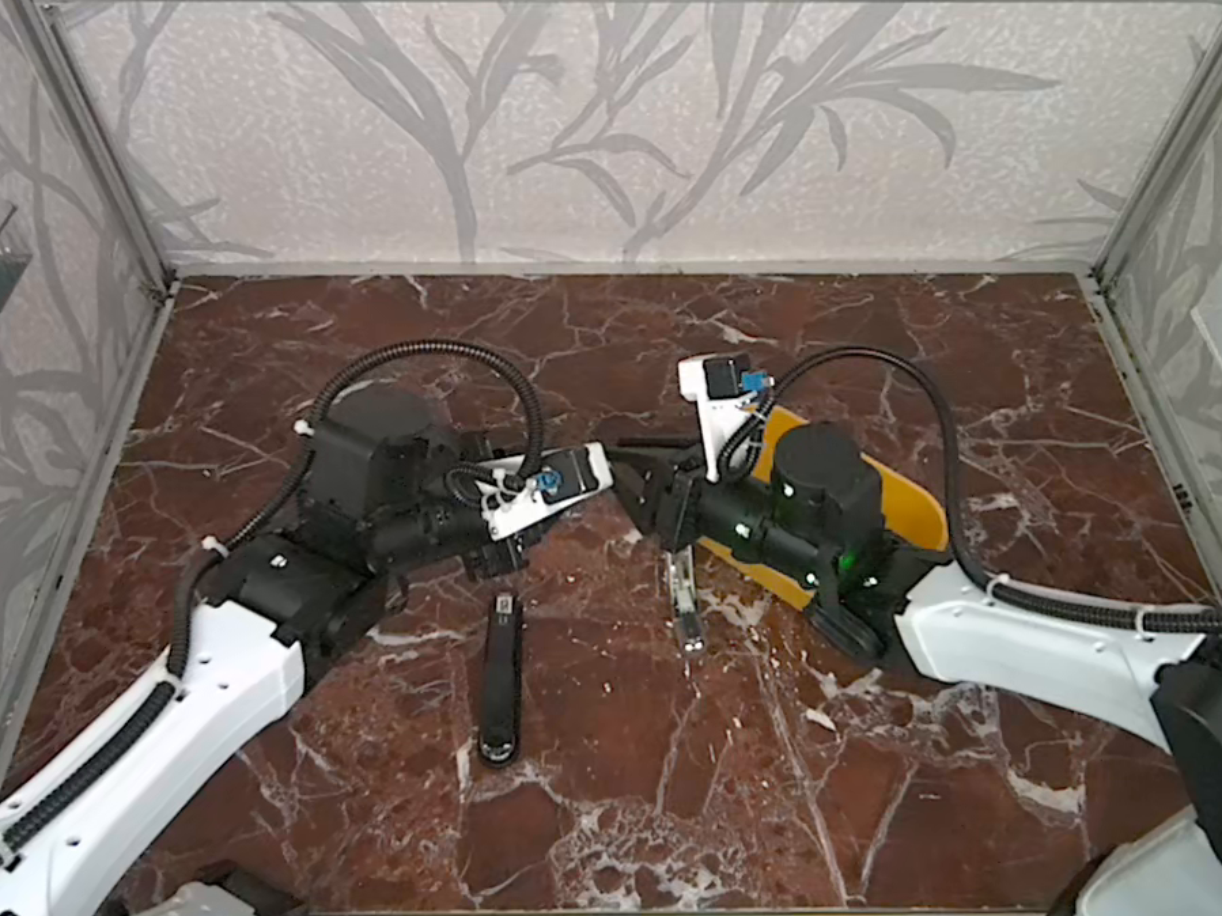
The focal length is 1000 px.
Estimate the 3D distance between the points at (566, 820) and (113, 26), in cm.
87.3
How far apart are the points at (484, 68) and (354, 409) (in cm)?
57.3
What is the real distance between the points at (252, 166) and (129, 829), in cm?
83.9
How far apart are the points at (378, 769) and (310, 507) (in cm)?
37.2
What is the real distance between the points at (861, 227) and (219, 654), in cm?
95.4
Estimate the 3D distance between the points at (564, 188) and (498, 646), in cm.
54.4
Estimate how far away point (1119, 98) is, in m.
1.11
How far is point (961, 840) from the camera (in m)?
0.83
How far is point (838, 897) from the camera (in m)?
0.80
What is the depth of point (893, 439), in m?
1.08
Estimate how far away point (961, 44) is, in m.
1.05
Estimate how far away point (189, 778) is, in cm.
49.6
